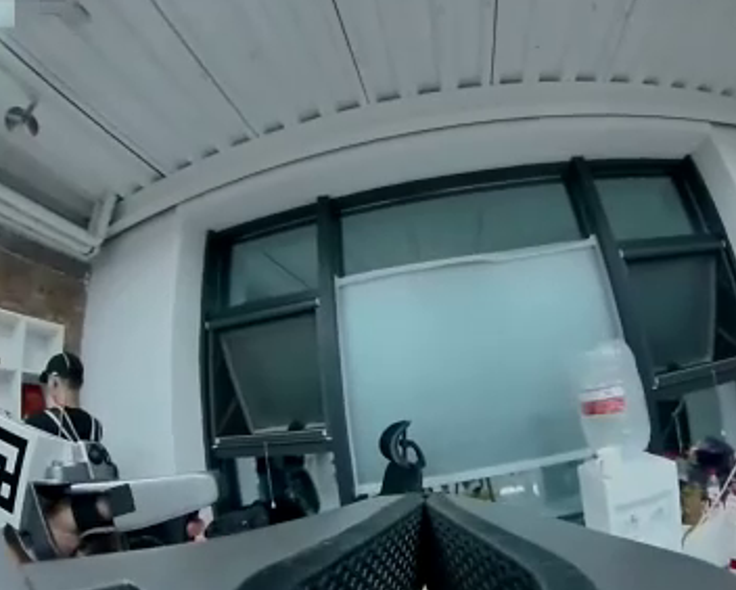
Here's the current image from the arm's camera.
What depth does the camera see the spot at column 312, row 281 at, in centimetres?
210.4 cm
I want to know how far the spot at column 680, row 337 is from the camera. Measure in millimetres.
1364 mm
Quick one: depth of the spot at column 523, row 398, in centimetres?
146.3 cm
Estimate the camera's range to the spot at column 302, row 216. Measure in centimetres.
216.3 cm
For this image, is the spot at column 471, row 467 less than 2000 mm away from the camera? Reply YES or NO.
YES
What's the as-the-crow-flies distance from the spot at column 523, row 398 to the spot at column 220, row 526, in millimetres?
1794 mm
